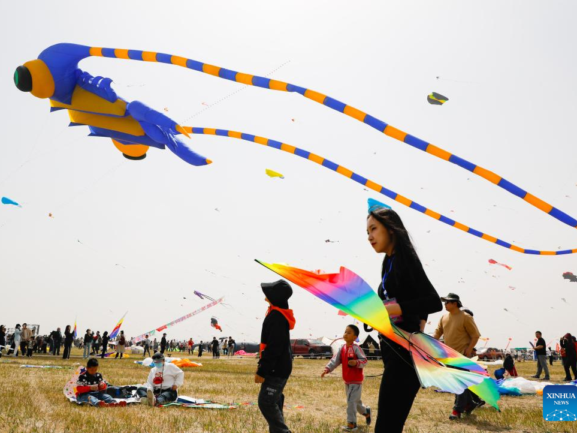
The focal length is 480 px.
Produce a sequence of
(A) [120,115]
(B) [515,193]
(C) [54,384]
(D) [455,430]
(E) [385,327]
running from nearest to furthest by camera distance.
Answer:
(E) [385,327], (B) [515,193], (D) [455,430], (A) [120,115], (C) [54,384]

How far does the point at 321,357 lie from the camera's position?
3030 cm

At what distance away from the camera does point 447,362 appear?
8.66 ft

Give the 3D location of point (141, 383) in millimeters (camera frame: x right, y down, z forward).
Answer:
(-3265, 3711, 10753)

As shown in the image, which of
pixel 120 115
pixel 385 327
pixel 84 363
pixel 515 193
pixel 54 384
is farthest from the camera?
pixel 84 363

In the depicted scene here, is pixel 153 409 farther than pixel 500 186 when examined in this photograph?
Yes

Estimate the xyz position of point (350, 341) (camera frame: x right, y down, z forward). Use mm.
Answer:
(887, 1778, 6906)

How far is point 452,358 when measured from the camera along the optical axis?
2.68 m

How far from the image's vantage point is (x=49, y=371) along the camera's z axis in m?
13.4

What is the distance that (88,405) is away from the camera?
7.26m

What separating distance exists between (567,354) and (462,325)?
32.0 feet

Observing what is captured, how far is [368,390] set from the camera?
35.2 ft

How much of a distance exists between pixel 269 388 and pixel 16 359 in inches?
760

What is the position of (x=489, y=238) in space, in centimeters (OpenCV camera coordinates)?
(265, 30, 642)

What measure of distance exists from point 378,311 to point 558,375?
19.9 m

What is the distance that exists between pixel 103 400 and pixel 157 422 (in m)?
1.93

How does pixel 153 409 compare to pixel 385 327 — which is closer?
pixel 385 327

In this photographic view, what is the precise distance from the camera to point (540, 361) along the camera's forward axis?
1551 centimetres

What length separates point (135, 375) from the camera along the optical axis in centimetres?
1314

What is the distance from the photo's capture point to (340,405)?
8.43 metres

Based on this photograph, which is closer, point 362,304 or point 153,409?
point 362,304

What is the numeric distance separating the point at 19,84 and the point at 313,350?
83.2ft

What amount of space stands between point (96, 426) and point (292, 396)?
4.50 m
